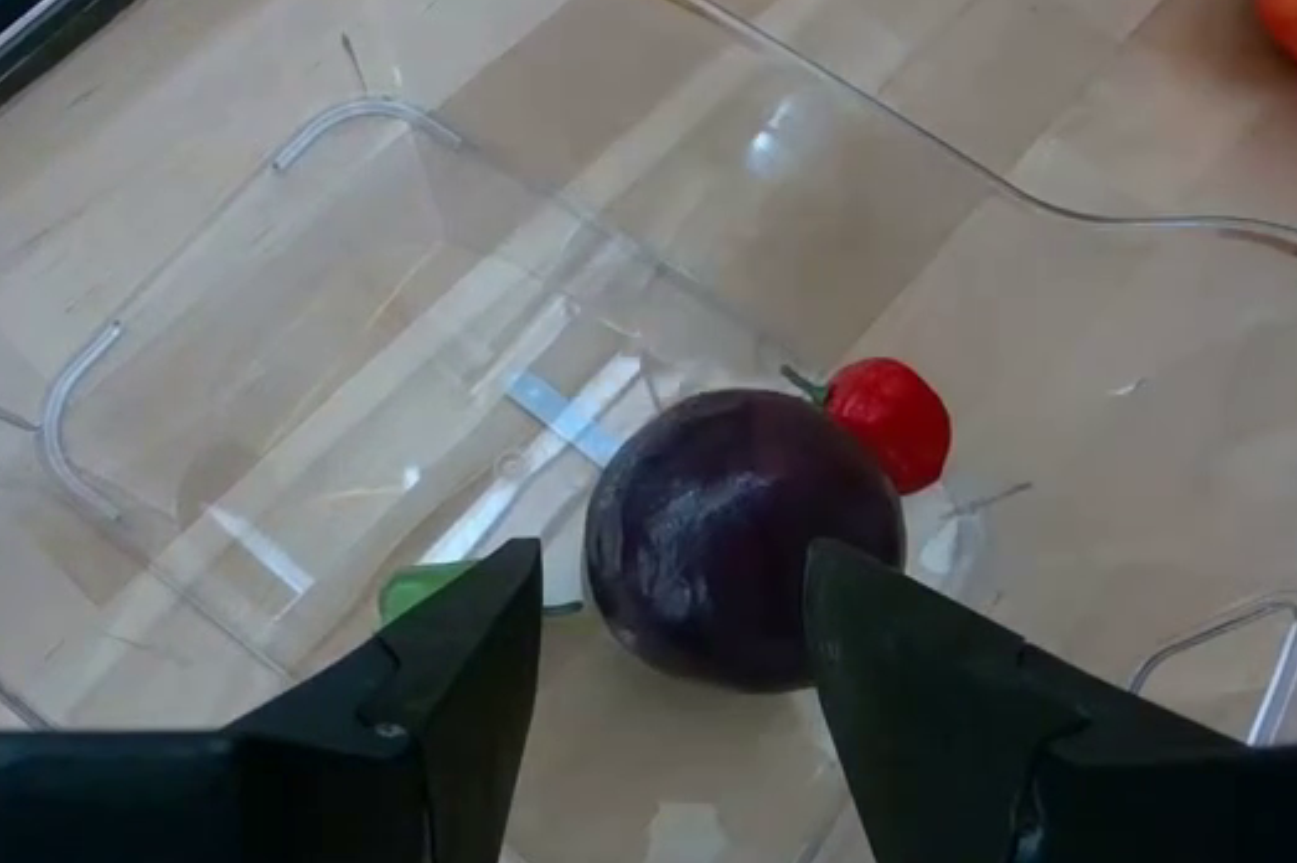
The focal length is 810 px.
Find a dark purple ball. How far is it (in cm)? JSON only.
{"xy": [745, 544], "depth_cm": 14.8}
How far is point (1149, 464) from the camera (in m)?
0.220
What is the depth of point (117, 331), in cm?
21.9
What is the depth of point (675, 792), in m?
0.191
